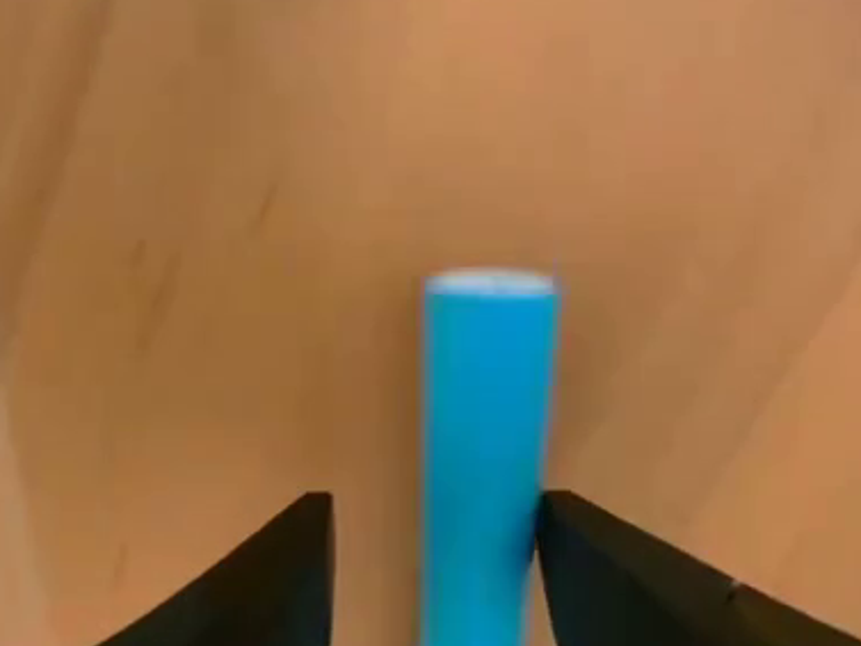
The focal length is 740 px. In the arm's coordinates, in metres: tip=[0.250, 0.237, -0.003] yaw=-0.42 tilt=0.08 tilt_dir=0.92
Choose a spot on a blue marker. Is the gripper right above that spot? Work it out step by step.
Blue marker: pixel (489, 441)
Spot straight below the gripper: (444, 530)
Offset right in the image ~ 0.005 m
Offset up in the image ~ 0.015 m
Image right, in the arm's axes = (cos(yaw), sin(yaw)) = (cos(-0.42), sin(-0.42)) = (0.913, -0.408)
Image up, in the arm's axes = (-sin(yaw), cos(yaw)) = (0.408, 0.913)
Move = offset right * image right + offset up * image up = 0.005 * (0.913, -0.408) + 0.015 * (0.408, 0.913) = (0.011, 0.012) m
Target = tip + move = (0.250, 0.237) + (0.011, 0.012) = (0.261, 0.249) m
Distance to move = sqrt(0.011**2 + 0.012**2) = 0.016 m
Lined up (within 0.02 m)? 0.016 < 0.02, so yes
